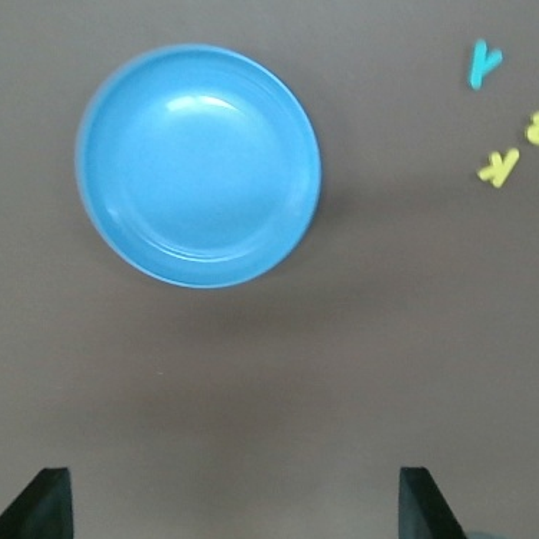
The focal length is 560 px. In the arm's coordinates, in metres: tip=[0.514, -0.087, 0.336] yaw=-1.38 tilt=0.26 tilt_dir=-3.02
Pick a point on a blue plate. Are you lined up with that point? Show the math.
Blue plate: at (199, 174)
Where the gripper would land: (266, 209)
Gap right in the picture ≈ -0.056 m
Gap up in the picture ≈ 0.031 m
Picture right, in the arm's axes = (cos(yaw), sin(yaw)) = (cos(-1.38), sin(-1.38)) = (0.190, -0.982)
Picture up, in the arm's axes = (-sin(yaw), cos(yaw)) = (0.982, 0.190)
Move = gap right * picture right + gap up * picture up = -0.056 * (0.190, -0.982) + 0.031 * (0.982, 0.190) = (0.020, 0.061) m
Goal = tip + move = (0.514, -0.087) + (0.020, 0.061) = (0.534, -0.026) m
Distance to move = sqrt(0.020^2 + 0.061^2) = 0.064 m
Lined up (within 0.02 m)? 0.064 >= 0.02, so no
